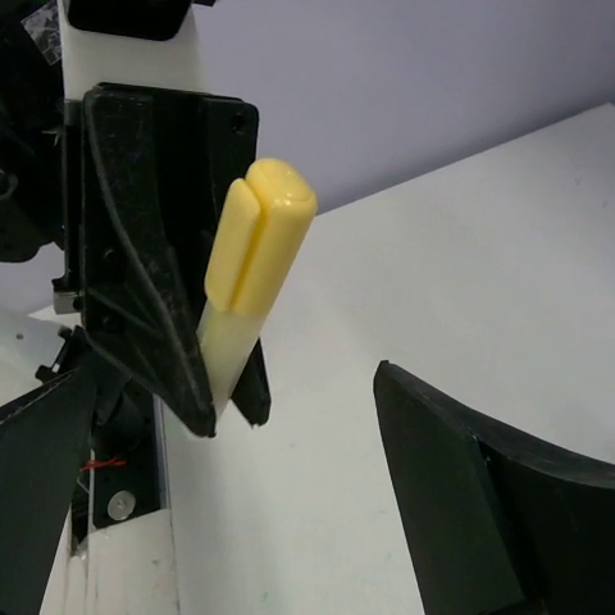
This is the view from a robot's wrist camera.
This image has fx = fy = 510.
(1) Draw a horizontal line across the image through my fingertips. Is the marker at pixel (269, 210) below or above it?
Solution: In the image, the marker at pixel (269, 210) is above the fingertips.
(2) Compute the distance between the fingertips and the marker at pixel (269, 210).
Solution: About 5.2 centimeters straight-line.
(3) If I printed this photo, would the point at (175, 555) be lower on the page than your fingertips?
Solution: Yes.
